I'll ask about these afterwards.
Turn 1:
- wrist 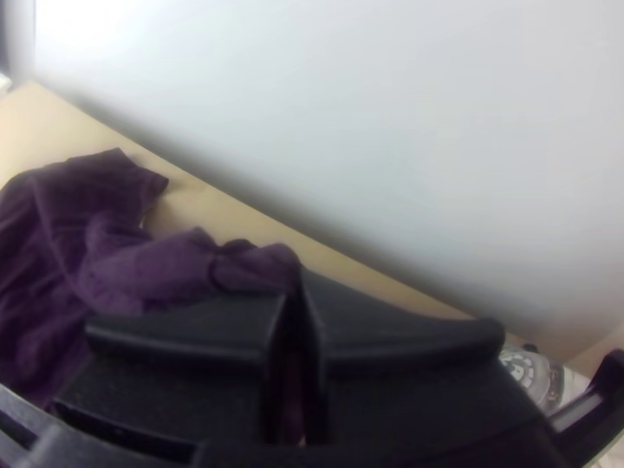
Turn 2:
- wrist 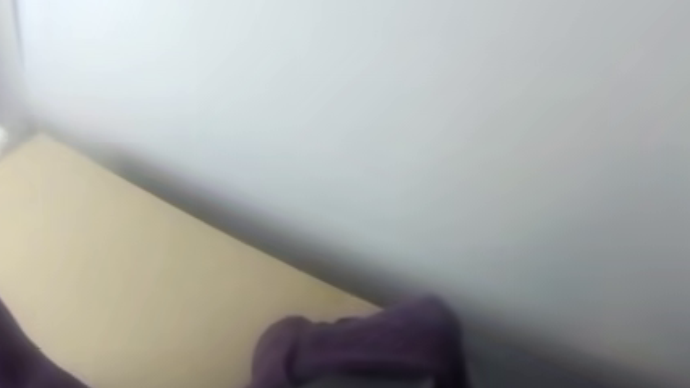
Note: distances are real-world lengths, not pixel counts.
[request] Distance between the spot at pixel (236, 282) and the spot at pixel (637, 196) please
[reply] about 15.9 inches
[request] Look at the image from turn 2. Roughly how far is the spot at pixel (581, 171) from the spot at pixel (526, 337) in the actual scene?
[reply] about 9.0 inches
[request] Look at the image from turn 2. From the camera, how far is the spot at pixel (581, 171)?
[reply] about 18.7 inches
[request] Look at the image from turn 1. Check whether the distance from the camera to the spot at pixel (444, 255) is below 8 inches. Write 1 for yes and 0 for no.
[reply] 0
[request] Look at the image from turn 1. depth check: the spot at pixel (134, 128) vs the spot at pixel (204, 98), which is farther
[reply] the spot at pixel (134, 128)
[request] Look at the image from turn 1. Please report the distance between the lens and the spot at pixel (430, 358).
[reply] about 1.6 inches
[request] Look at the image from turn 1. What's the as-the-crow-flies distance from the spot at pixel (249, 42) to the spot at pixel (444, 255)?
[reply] about 16.9 inches
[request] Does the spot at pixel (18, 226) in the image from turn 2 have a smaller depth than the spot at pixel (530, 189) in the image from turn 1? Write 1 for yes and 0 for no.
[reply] 0
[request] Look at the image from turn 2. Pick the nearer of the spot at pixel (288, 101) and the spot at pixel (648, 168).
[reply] the spot at pixel (648, 168)
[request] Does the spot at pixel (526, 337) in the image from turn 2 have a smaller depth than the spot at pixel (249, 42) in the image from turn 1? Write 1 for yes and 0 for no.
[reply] 0
